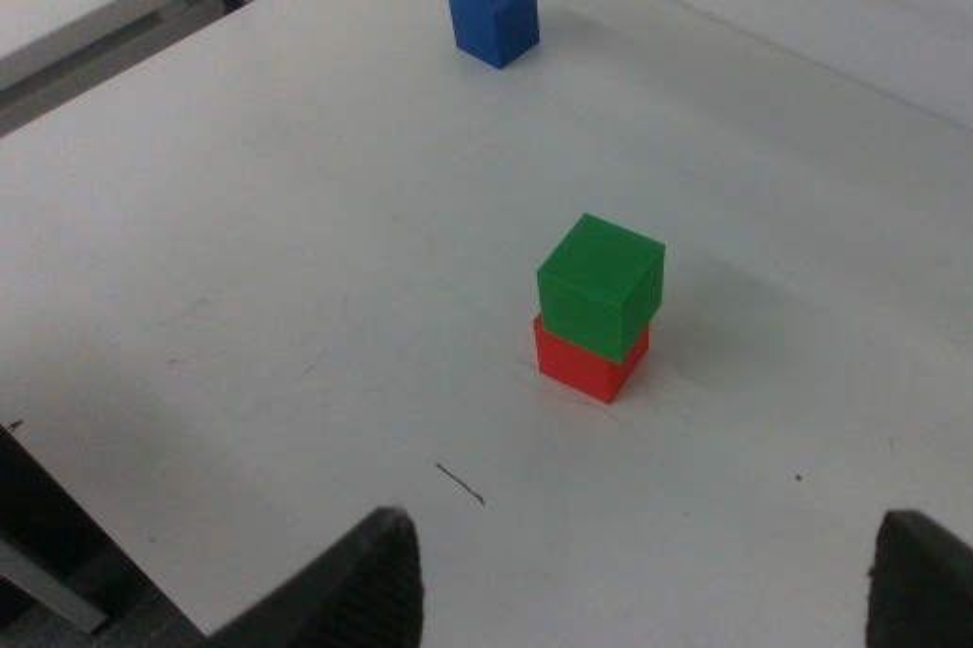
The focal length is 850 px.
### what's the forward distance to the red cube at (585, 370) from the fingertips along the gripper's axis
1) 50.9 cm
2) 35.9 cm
2) 35.9 cm

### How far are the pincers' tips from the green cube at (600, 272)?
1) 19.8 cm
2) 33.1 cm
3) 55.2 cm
2) 33.1 cm

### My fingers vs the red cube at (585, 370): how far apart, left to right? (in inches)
0.7 in to the left

